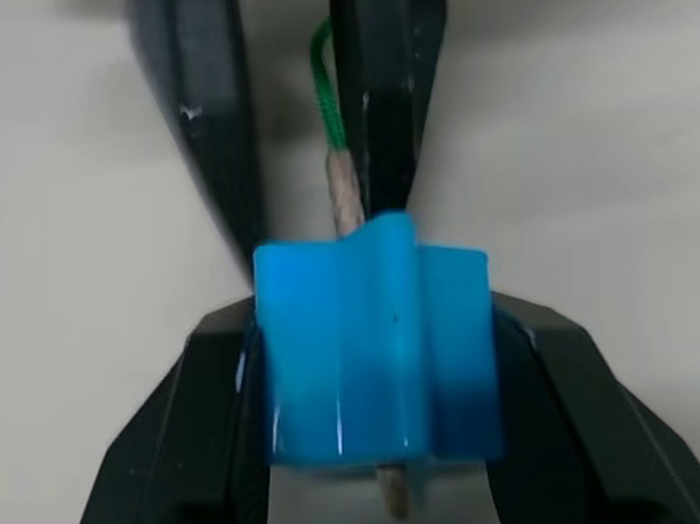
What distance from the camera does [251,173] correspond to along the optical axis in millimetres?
94

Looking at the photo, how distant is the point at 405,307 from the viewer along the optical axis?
0.257ft

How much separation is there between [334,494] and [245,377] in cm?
3.2

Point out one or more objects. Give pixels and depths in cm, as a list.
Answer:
- blue block (377,350): 7.8 cm

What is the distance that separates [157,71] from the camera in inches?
3.46

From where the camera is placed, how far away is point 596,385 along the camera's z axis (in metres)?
0.069

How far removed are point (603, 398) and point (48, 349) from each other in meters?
0.089

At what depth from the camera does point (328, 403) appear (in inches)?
3.09

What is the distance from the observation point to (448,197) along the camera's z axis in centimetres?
11.3

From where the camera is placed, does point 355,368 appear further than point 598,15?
No

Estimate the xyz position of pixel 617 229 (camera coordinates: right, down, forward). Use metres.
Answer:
(0.046, -0.006, 0.109)

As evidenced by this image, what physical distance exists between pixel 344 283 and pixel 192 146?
0.097 ft

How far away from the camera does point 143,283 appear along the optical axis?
109 mm

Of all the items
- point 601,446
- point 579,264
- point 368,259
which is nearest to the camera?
point 601,446

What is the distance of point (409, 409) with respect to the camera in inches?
2.90

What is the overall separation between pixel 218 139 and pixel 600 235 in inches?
2.59

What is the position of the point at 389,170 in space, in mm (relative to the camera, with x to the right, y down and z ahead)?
(6, -14, 100)

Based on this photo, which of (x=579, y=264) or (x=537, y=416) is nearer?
(x=537, y=416)
